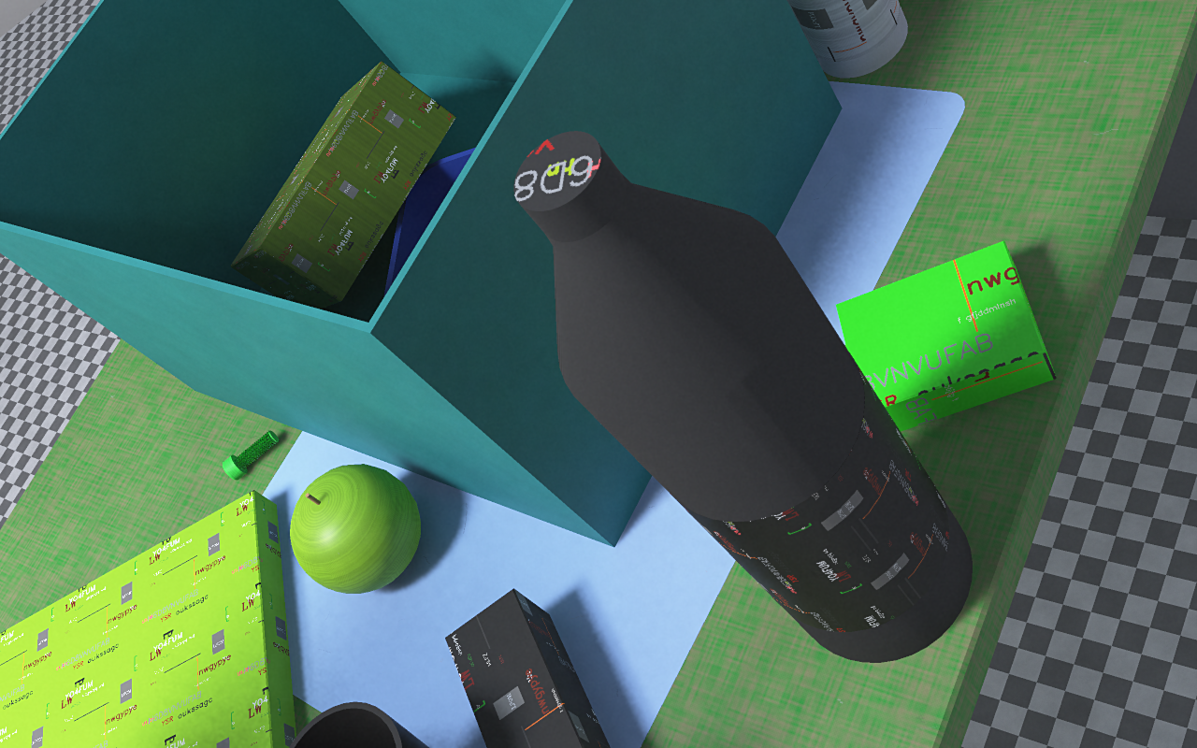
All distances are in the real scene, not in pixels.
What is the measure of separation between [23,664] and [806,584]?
1.859 ft

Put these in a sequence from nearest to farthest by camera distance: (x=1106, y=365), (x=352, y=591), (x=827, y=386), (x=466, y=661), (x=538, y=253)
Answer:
(x=827, y=386)
(x=538, y=253)
(x=466, y=661)
(x=352, y=591)
(x=1106, y=365)

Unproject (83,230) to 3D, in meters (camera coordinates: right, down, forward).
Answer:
(-0.337, -0.094, 0.854)

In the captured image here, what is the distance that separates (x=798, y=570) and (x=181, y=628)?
1.438 feet

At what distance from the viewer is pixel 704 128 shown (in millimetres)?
683

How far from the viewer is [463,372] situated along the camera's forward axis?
0.584m

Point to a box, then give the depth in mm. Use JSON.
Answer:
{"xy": [344, 191], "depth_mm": 842}

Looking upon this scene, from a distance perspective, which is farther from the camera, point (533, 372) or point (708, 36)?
point (708, 36)

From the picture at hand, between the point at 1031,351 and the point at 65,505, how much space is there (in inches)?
27.24

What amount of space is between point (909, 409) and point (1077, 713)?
94.0 cm

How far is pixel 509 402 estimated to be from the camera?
61.1cm

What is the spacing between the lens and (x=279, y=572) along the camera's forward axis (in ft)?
2.639

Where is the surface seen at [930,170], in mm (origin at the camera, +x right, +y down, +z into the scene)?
(185, -113, 727)

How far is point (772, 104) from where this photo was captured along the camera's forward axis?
726 millimetres

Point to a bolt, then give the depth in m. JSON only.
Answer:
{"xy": [249, 456], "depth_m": 0.865}

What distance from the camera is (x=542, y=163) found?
15.59 inches

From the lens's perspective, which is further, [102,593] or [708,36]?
[102,593]

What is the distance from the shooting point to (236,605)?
780mm

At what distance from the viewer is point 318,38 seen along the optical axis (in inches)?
37.86
